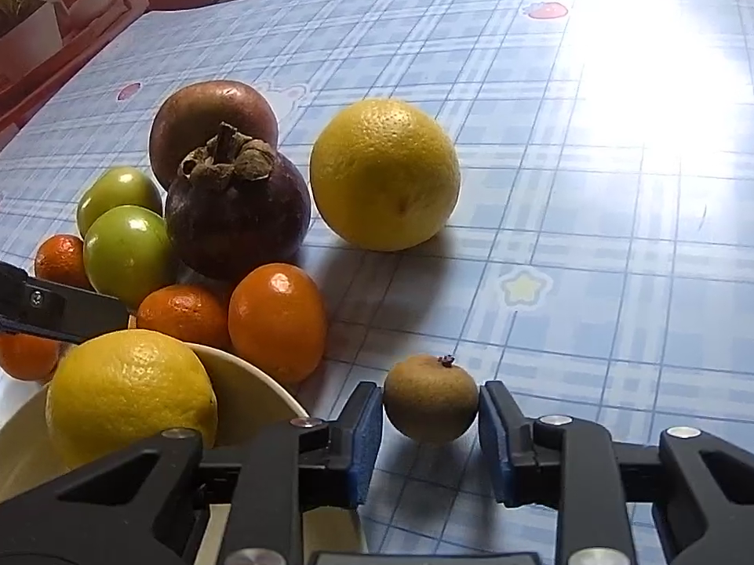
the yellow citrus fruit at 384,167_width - 2.1 in
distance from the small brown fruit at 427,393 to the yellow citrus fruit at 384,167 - 3.4 in
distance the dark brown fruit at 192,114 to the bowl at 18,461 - 6.6 in
